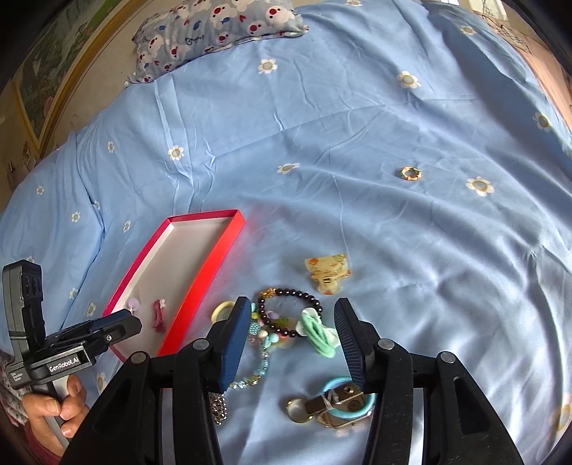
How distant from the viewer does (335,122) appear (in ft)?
1.264

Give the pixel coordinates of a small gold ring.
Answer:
(410, 174)

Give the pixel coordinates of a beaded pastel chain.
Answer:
[262,353]

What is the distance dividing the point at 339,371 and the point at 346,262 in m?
0.110

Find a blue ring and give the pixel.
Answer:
(340, 404)

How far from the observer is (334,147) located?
37.1 centimetres

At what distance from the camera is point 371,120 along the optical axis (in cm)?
35.4

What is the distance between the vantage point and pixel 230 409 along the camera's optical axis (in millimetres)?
149

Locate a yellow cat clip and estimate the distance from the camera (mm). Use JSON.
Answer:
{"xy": [327, 273], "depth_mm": 199}

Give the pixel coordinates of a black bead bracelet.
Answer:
(291,297)

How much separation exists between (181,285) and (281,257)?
164 millimetres

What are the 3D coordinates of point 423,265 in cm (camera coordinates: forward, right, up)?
(17.7, 12.5, -2.0)

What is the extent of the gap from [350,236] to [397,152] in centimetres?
20.2

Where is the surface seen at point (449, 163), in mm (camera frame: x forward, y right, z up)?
(259, 250, 126)

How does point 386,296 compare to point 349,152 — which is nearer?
point 386,296

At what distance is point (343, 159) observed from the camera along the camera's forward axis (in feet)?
1.140

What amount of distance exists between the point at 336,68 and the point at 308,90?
8.4 cm

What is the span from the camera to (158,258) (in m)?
0.374

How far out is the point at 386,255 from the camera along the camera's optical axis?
0.659 ft

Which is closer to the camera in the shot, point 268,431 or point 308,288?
point 268,431

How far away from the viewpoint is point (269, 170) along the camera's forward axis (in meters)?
0.418

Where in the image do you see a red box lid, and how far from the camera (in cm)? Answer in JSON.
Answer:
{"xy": [200, 282], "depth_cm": 26.2}

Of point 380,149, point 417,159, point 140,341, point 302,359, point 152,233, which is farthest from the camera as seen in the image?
point 152,233
